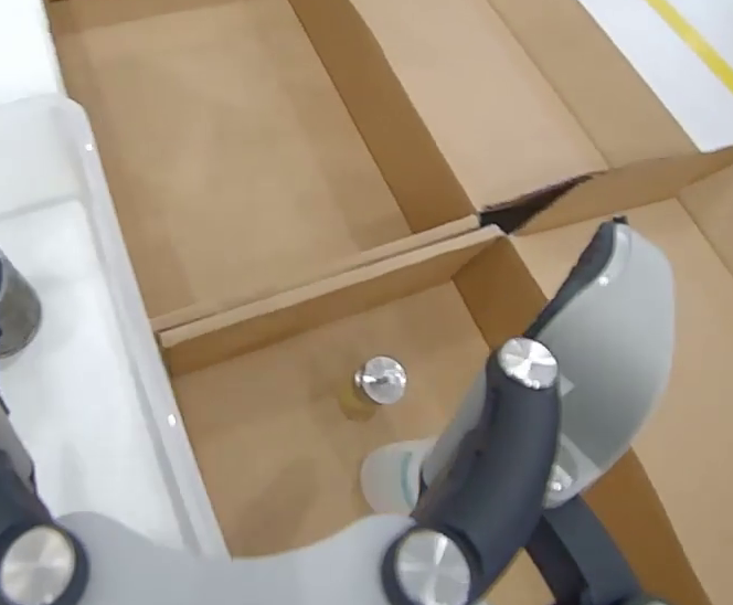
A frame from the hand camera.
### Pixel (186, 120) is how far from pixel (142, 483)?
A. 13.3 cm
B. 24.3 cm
B

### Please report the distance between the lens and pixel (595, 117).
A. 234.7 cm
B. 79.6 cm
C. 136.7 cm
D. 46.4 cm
D

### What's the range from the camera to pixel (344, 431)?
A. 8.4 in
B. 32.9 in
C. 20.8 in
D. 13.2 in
D

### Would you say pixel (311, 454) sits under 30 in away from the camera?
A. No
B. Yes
B

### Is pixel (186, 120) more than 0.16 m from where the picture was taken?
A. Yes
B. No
A

